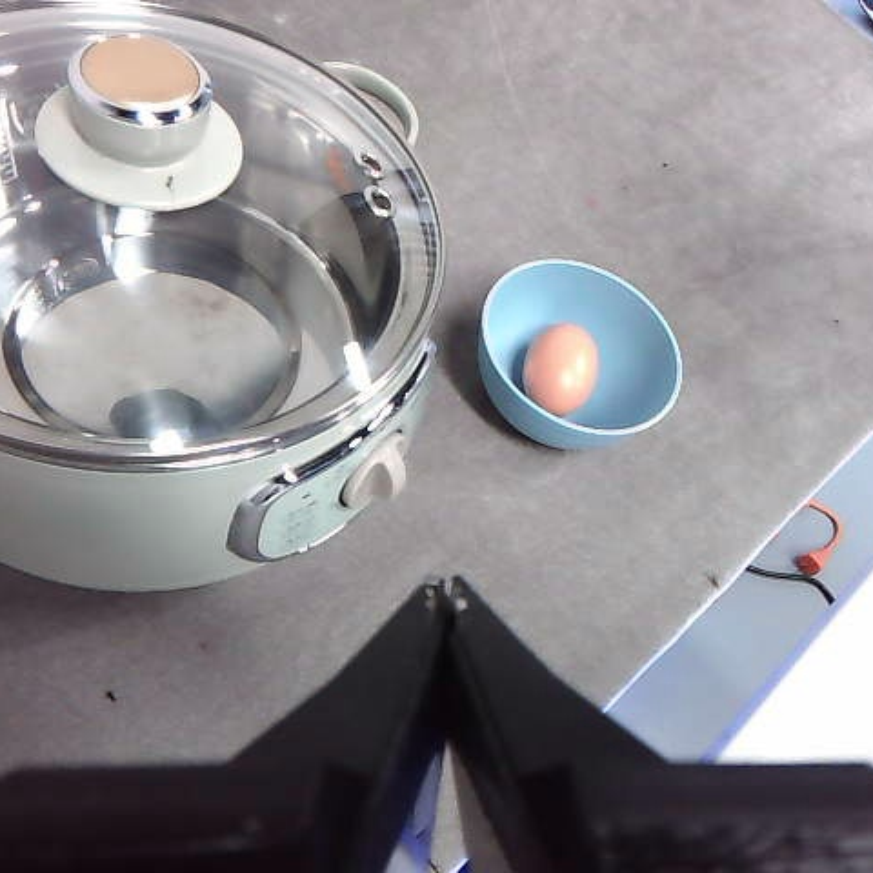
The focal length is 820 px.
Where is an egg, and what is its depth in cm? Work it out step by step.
Pixel: (562, 362)
Edge pixels: (524, 370), (597, 370)
Size in pixels = 597 − 524 = 73 px
Physical size ≈ 4.2 cm
Depth = focal length × physical size / size in pixels = 820 × 4.2 / 73 = 47.2 cm
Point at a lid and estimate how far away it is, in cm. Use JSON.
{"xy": [146, 244], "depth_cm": 41.6}
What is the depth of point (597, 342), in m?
0.50
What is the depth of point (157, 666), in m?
0.37
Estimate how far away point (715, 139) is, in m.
0.67
